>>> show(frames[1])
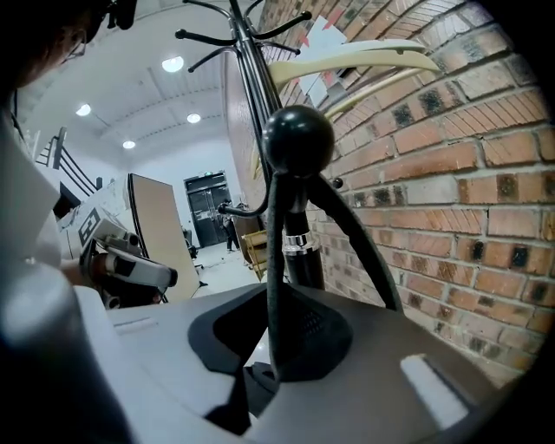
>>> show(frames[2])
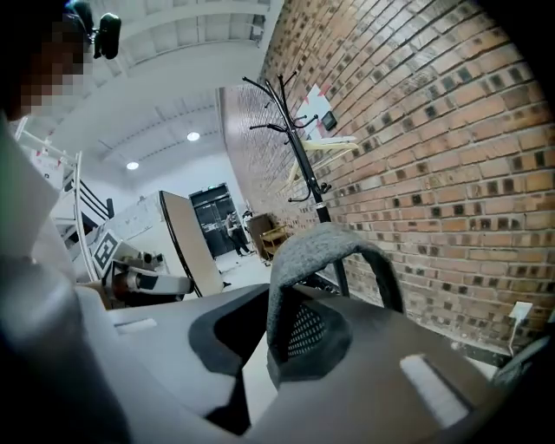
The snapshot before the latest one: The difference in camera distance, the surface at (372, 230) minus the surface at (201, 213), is -485cm.
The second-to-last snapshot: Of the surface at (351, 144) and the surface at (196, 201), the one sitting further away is the surface at (196, 201).
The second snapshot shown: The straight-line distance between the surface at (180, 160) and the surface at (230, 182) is 277cm.
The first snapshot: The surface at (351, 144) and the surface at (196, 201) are 608cm apart.
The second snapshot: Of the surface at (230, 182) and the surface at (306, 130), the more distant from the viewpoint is the surface at (230, 182).
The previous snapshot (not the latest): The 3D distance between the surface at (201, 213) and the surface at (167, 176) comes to 229cm.
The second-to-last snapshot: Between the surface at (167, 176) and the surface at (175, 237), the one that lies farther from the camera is the surface at (167, 176).
